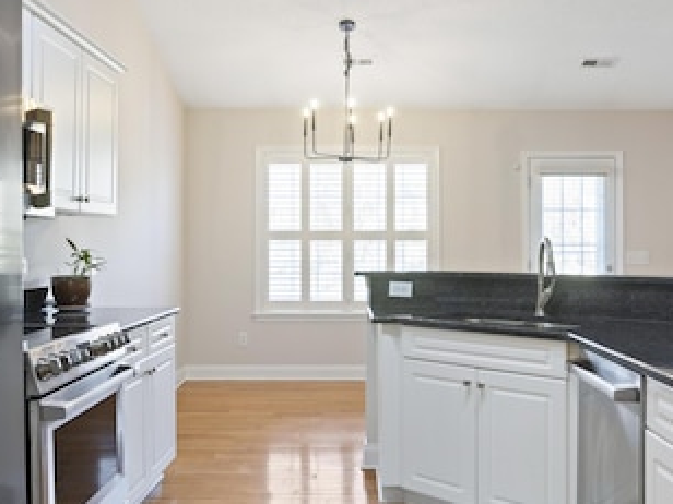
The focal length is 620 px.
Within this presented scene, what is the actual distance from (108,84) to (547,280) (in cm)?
258

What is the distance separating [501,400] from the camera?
2.62 meters

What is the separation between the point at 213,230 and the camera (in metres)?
6.14

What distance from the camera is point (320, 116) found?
242 inches

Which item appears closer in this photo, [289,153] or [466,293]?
[466,293]

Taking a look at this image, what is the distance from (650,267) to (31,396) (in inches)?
225

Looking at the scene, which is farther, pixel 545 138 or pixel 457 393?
pixel 545 138

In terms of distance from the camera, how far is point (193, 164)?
6160 millimetres

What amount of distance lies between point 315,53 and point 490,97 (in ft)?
5.79

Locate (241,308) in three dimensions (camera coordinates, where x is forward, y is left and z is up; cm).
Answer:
(613, 91, -55)

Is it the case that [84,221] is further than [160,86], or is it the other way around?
[160,86]

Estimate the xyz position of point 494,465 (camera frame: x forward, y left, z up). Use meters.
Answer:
(2.65, -0.68, -0.92)

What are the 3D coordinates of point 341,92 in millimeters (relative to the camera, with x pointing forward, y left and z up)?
(5910, -63, 1513)

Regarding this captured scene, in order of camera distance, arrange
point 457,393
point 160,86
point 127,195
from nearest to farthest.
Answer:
point 457,393
point 127,195
point 160,86

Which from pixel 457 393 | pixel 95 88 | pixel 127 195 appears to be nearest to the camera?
pixel 457 393

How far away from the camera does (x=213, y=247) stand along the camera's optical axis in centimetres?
614

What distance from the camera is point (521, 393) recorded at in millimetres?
2552

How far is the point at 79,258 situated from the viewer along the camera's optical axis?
3.31m

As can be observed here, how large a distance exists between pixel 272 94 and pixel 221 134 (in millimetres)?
668

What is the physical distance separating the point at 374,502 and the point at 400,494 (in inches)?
5.7

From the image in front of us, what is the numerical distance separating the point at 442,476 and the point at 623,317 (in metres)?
1.13

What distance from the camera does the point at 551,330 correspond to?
2.49 m

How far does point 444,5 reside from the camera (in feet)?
15.0
